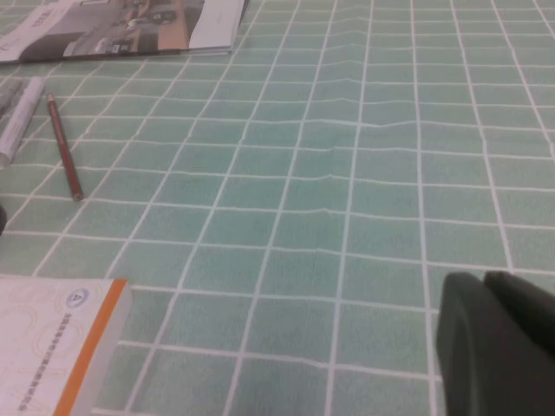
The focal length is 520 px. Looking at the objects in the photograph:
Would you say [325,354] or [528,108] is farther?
[528,108]

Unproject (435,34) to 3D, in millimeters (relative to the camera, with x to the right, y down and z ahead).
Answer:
(185, -202, 593)

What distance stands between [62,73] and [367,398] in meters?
0.510

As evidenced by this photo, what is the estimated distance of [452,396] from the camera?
107mm

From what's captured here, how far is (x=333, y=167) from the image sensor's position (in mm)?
407

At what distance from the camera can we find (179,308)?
0.307 m

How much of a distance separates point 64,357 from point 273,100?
1.047ft

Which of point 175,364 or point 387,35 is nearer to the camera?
point 175,364

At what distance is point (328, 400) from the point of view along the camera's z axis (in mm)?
253

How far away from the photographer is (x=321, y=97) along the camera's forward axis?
19.68 inches

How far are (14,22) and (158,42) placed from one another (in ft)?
0.924

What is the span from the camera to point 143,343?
0.289 m

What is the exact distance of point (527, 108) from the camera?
45.3 centimetres

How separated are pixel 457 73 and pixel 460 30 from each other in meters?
0.112

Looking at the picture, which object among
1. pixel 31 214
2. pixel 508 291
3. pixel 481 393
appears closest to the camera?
pixel 481 393

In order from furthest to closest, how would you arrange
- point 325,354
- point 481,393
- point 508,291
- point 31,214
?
point 31,214 > point 325,354 > point 508,291 > point 481,393

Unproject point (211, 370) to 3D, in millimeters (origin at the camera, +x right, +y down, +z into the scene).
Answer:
(-31, 81, 272)

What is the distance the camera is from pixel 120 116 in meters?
0.503

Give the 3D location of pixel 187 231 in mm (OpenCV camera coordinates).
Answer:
(-57, 12, 361)

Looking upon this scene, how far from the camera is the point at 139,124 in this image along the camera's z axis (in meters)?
0.489

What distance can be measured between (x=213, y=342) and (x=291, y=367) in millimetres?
46

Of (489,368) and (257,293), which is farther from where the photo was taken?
(257,293)
